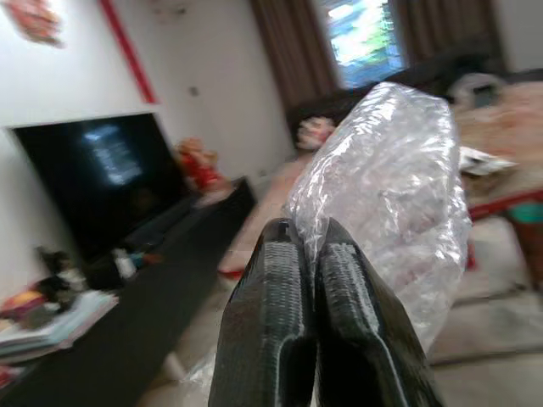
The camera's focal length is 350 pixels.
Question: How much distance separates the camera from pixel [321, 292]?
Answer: The distance from the camera to pixel [321, 292] comes out to 2.6in.

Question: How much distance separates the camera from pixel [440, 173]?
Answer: The distance from the camera to pixel [440, 173] comes out to 4.9in.

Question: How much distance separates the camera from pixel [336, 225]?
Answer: The distance from the camera to pixel [336, 225] comes out to 3.3in.

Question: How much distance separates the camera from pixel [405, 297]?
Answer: The distance from the camera to pixel [405, 297] comes out to 4.2in.

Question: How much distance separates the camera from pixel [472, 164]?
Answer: The distance from the camera to pixel [472, 164] comes out to 19.8in.

